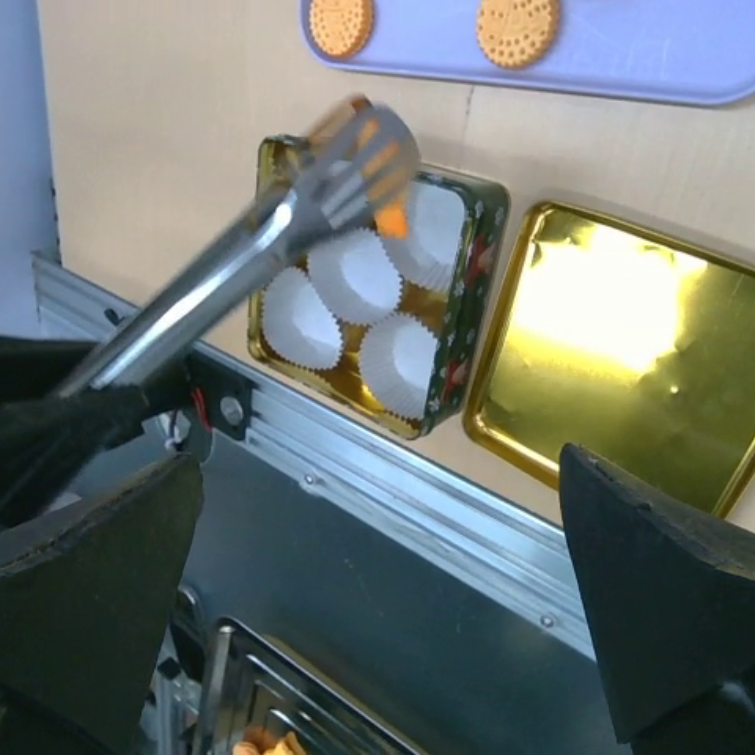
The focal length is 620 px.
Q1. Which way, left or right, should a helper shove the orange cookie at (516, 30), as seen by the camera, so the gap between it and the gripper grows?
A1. Right

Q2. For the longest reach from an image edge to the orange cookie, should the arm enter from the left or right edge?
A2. Left

